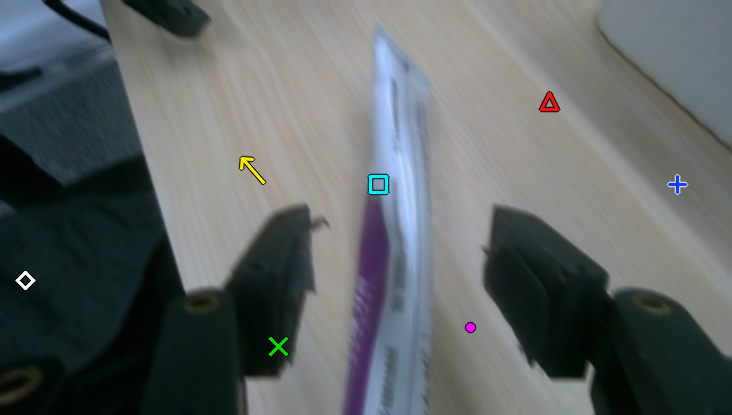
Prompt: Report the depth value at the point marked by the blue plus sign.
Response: around 6.3 inches

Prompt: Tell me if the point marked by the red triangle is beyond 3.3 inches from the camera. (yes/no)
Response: yes

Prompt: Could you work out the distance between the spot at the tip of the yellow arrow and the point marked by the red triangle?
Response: around 6.0 inches

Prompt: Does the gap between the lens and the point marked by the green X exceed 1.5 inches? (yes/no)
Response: yes

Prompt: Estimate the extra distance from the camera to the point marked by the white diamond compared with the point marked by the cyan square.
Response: around 4.7 inches

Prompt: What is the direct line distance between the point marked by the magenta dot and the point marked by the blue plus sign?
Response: around 4.3 inches

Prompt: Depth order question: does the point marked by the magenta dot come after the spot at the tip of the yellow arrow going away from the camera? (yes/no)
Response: no

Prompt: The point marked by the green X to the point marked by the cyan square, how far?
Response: around 3.2 inches

